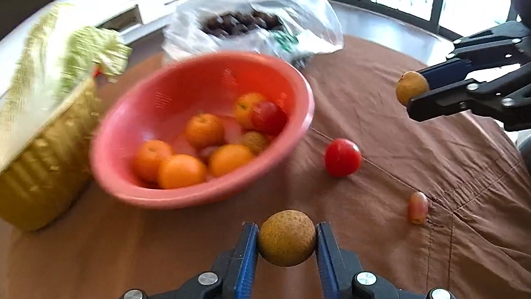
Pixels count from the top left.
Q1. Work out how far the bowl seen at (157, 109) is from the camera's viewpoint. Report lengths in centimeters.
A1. 24 cm.

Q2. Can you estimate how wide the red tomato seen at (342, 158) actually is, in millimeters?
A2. 30 mm.

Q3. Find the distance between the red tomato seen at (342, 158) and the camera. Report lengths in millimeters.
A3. 193 mm.

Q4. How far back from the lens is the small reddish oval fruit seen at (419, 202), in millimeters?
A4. 175 mm.

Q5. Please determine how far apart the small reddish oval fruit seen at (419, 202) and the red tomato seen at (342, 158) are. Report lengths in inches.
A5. 3 in.

